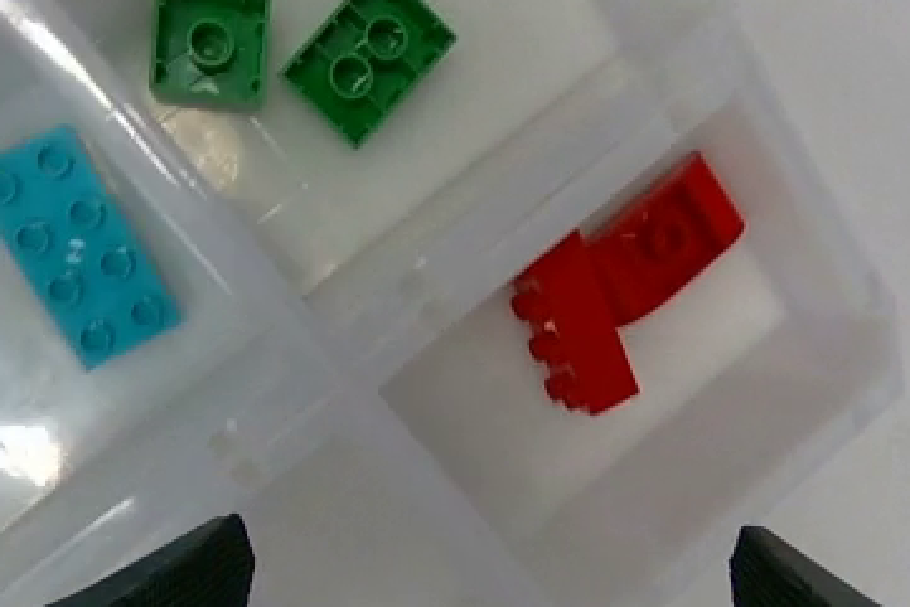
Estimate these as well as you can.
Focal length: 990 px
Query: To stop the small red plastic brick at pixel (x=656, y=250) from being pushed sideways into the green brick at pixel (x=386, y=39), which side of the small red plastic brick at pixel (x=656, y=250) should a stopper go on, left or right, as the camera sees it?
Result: Left
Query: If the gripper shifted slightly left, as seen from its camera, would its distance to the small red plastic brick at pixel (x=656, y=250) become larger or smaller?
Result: Larger
